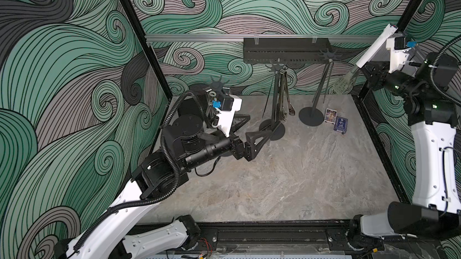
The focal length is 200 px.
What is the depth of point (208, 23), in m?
0.936
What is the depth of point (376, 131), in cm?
113.1
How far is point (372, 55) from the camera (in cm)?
57.4
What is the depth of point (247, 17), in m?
0.907
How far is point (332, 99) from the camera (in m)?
1.226
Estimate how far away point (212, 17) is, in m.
0.918
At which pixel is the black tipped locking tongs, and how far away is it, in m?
(283, 75), 0.750 m
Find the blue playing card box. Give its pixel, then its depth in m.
(340, 125), 1.077 m
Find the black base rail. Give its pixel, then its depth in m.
(340, 234), 0.759 m
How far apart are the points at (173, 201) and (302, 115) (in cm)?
76.5
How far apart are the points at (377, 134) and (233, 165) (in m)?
0.806
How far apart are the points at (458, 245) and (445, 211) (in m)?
0.513
